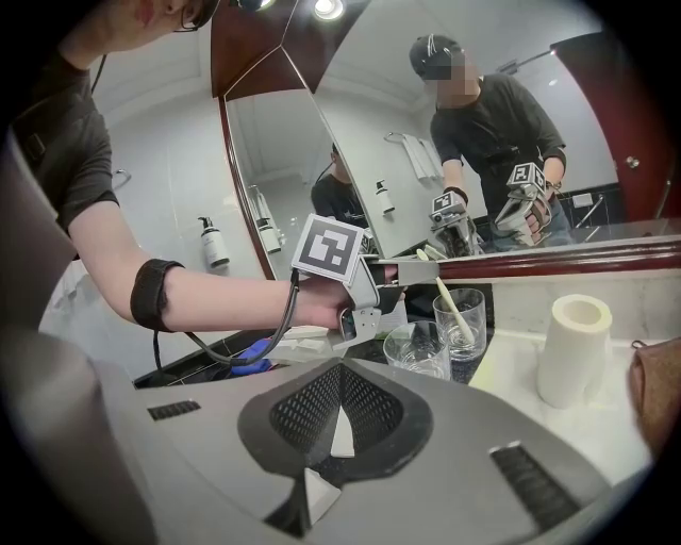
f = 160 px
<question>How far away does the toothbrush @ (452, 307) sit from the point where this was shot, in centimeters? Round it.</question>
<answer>22 cm</answer>
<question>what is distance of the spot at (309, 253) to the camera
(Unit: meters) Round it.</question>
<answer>0.16 m</answer>
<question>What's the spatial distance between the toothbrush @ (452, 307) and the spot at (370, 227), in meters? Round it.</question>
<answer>0.60 m</answer>
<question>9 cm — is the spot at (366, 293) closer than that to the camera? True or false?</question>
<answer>false</answer>
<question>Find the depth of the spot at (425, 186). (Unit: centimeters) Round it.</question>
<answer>102 cm</answer>
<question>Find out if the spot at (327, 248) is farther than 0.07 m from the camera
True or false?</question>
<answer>true</answer>
